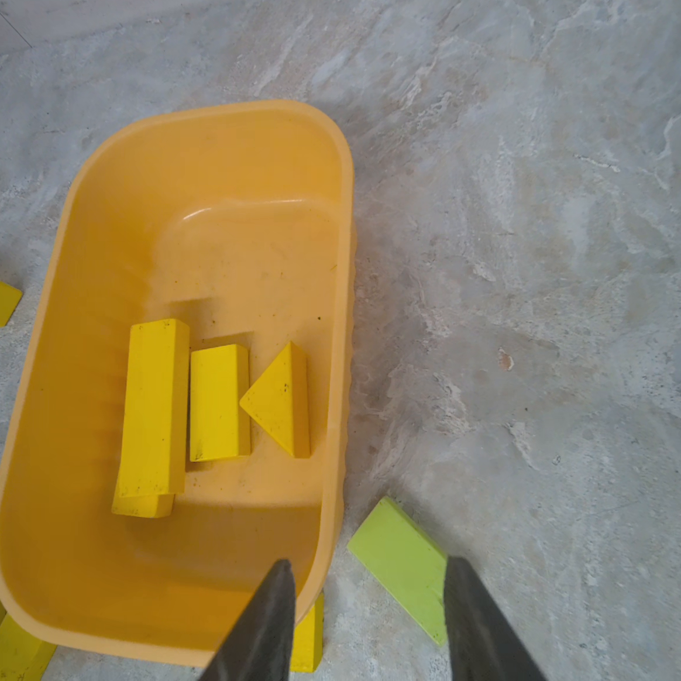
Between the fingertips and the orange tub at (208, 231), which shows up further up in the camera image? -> The orange tub at (208, 231) is further up in the camera image.
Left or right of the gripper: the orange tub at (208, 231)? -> Left, no doubt.
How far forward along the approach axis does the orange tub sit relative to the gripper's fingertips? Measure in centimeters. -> 21.4 cm more.
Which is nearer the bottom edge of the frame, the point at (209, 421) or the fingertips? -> The fingertips are nearer the bottom of the frame than the point at (209, 421).
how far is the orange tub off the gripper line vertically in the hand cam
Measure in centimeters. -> Go 3.4 cm up.
